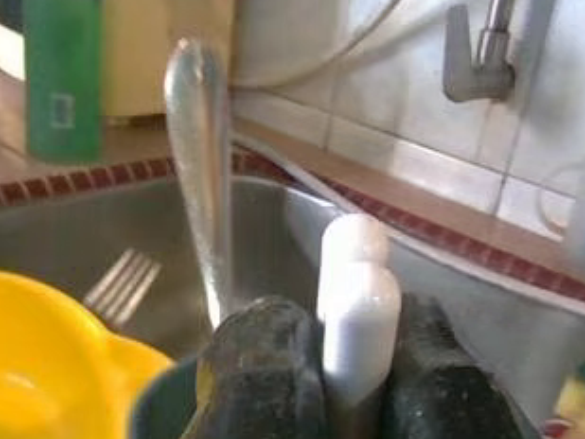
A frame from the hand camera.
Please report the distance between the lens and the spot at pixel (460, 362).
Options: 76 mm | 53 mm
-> 76 mm
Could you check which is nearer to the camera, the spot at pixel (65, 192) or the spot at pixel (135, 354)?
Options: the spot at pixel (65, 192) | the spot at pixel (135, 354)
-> the spot at pixel (135, 354)
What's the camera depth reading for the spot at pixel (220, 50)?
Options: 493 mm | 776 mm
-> 776 mm
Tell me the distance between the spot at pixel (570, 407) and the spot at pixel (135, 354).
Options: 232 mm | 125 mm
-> 232 mm
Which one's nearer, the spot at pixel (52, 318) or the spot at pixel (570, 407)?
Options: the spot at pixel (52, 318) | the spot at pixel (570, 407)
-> the spot at pixel (52, 318)
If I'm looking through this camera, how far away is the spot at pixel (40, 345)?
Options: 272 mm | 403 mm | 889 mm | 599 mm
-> 272 mm
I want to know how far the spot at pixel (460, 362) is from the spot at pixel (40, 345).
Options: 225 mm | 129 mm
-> 225 mm
